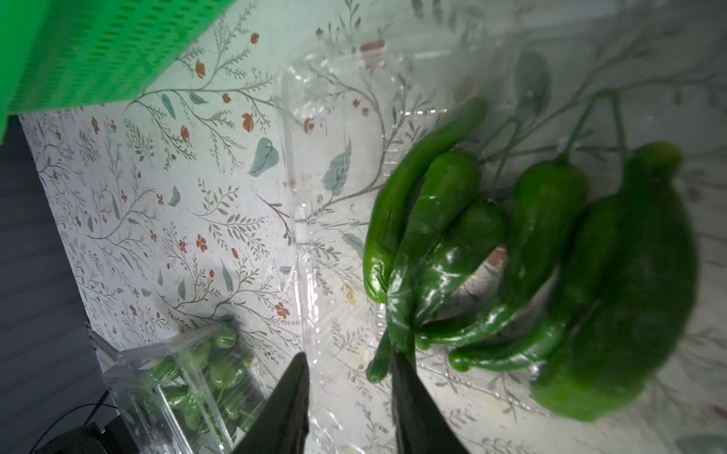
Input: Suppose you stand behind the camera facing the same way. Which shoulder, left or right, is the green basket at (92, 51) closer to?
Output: left
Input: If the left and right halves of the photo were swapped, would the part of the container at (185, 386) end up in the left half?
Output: no
